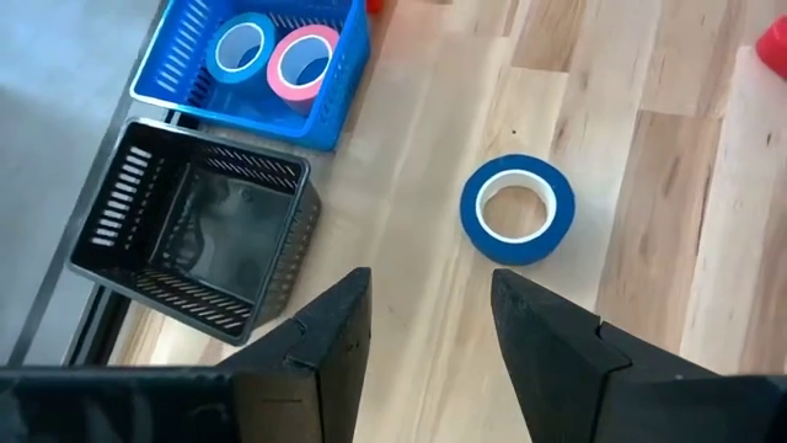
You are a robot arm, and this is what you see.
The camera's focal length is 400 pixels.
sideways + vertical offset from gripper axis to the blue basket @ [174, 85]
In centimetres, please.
left by 18.0 cm, then up by 5.3 cm
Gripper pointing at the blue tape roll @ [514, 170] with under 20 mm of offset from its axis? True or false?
false
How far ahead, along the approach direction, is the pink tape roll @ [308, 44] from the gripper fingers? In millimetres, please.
220 mm
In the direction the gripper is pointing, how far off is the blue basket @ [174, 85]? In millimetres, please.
221 mm
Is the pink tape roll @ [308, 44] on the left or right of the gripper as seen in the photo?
left
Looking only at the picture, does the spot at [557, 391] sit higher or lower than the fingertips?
lower
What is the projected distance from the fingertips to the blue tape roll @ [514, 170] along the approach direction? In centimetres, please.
12.9 cm
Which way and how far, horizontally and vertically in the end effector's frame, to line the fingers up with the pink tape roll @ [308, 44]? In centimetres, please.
left by 7.6 cm, then up by 8.0 cm
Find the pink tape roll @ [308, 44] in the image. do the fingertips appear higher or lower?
lower
